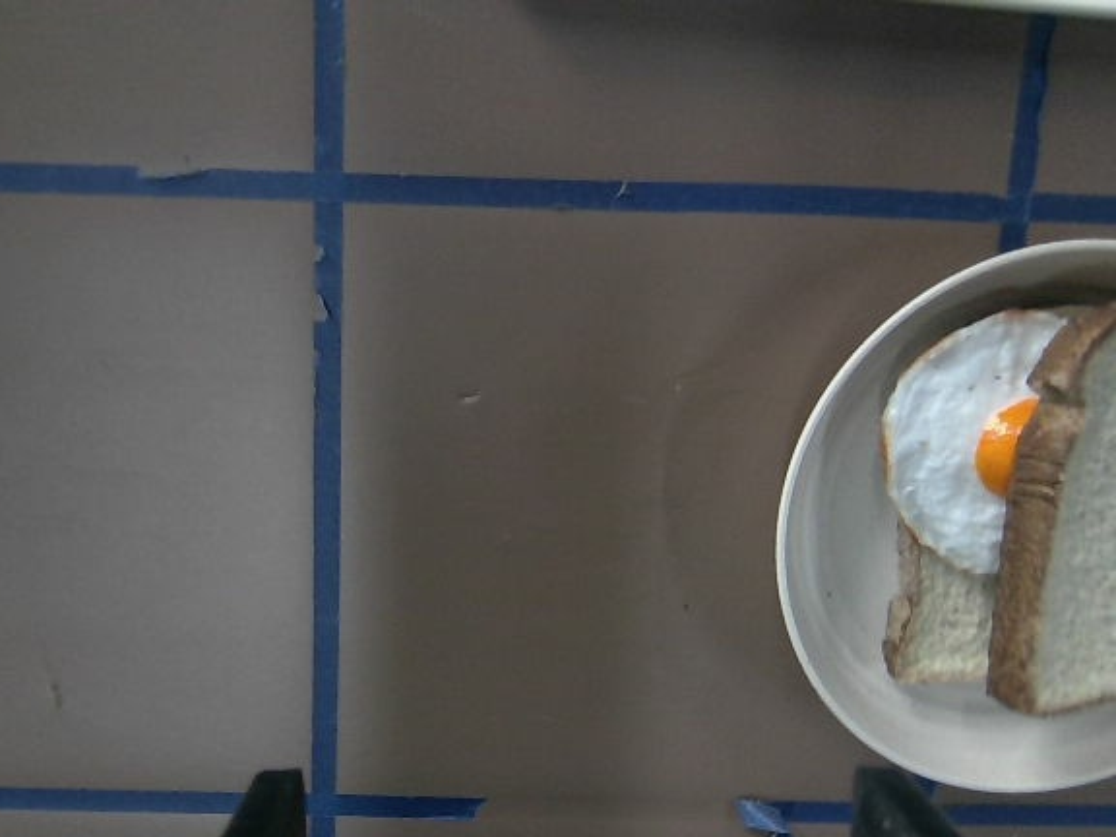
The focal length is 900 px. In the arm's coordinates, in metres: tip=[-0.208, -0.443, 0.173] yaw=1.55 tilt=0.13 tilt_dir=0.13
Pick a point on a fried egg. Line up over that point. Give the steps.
Fried egg: pixel (958, 407)
Spot straight below the gripper: (524, 512)
Offset right in the picture ≈ 0.146 m
Offset up in the picture ≈ 0.041 m
Picture right, in the arm's axes = (cos(yaw), sin(yaw)) = (cos(1.55), sin(1.55)) = (0.021, 1.000)
Picture up, in the arm's axes = (-sin(yaw), cos(yaw)) = (-1.000, 0.021)
Move = offset right × picture right + offset up × picture up = 0.146 × (0.021, 1.000) + 0.041 × (-1.000, 0.021) = (-0.038, 0.147) m
New position = tip + move = (-0.208, -0.443) + (-0.038, 0.147) = (-0.246, -0.296) m
Distance to move = √((-0.038)² + 0.147²) = 0.152 m
Lined up before the move (within 0.02 m)? 0.152 ≥ 0.02, so no
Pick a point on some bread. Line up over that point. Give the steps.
Bread: pixel (1053, 624)
Spot straight below the gripper: (524, 512)
Offset right in the picture ≈ 0.175 m
Offset up in the picture ≈ -0.029 m
Picture right, in the arm's axes = (cos(yaw), sin(yaw)) = (cos(1.55), sin(1.55)) = (0.021, 1.000)
Picture up, in the arm's axes = (-sin(yaw), cos(yaw)) = (-1.000, 0.021)
Move = offset right × picture right + offset up × picture up = 0.175 × (0.021, 1.000) + (-0.029) × (-1.000, 0.021) = (0.033, 0.174) m
New position = tip + move = (-0.208, -0.443) + (0.033, 0.174) = (-0.175, -0.269) m
Distance to move = √(0.033² + 0.174²) = 0.177 m
Lined up before the move (within 0.02 m)? 0.177 ≥ 0.02, so no
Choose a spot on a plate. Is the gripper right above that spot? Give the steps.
Plate: pixel (950, 735)
Spot straight below the gripper: (524, 512)
Offset right in the picture ≈ 0.164 m
Offset up in the picture ≈ -0.090 m
Picture right, in the arm's axes = (cos(yaw), sin(yaw)) = (cos(1.55), sin(1.55)) = (0.021, 1.000)
Picture up, in the arm's axes = (-sin(yaw), cos(yaw)) = (-1.000, 0.021)
Move = offset right × picture right + offset up × picture up = 0.164 × (0.021, 1.000) + (-0.090) × (-1.000, 0.021) = (0.093, 0.162) m
New position = tip + move = (-0.208, -0.443) + (0.093, 0.162) = (-0.115, -0.281) m
Distance to move = √(0.093² + 0.162²) = 0.187 m
Lined up (within 0.02 m)? 0.187 ≥ 0.02, so no
